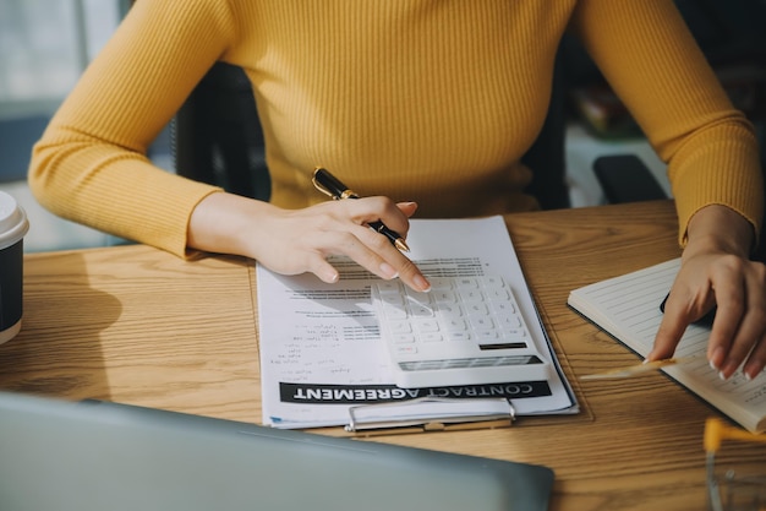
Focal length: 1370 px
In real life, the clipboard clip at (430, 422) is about 5 inches long.
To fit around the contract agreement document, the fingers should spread 8 inches.
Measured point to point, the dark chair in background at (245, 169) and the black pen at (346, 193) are 11 inches apart.
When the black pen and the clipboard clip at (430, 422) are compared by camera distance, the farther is the black pen.
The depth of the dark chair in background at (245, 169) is 55 inches.
